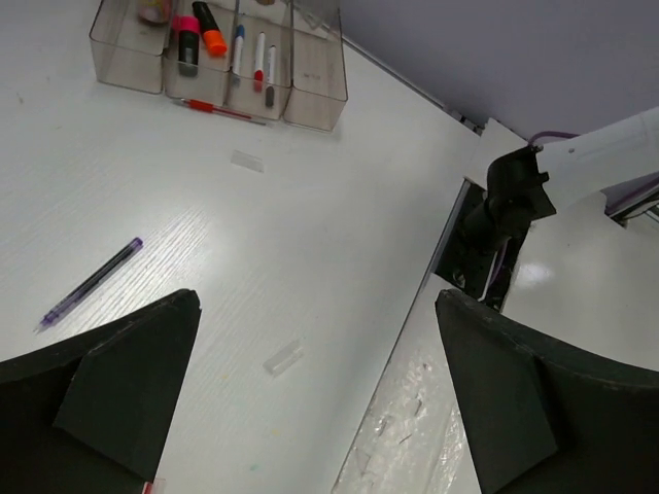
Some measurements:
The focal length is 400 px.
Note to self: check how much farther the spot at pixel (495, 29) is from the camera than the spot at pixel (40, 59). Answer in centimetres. 16.4
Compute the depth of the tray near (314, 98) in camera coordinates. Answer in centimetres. 53.6
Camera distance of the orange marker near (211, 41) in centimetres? 57.0
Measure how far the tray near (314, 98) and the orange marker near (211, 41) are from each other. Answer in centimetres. 18.0
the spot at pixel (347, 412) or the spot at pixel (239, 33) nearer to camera spot at pixel (347, 412)
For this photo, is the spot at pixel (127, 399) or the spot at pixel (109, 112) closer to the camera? spot at pixel (127, 399)
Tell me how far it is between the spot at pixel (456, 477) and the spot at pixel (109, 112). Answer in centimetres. 56.9
